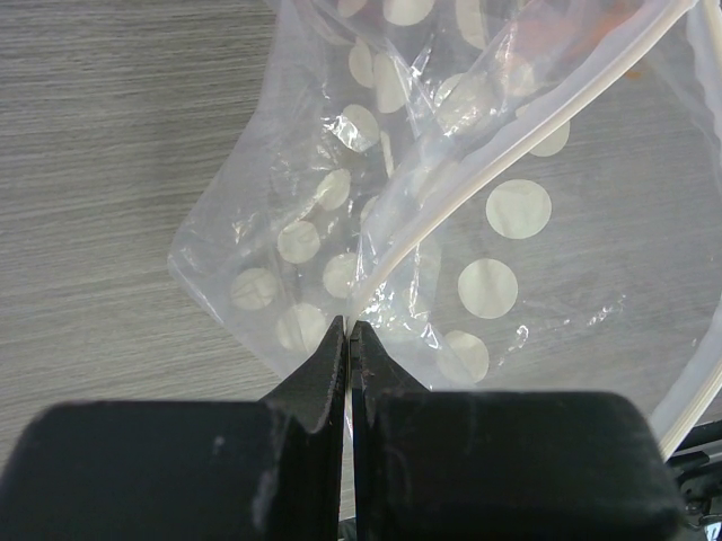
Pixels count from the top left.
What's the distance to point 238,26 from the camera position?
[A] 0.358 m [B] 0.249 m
B
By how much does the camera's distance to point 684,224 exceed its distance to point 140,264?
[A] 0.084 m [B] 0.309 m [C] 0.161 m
A
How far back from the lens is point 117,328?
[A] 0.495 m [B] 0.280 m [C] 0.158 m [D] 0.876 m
B
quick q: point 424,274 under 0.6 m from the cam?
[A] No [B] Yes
B
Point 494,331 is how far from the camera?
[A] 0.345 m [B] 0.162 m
A
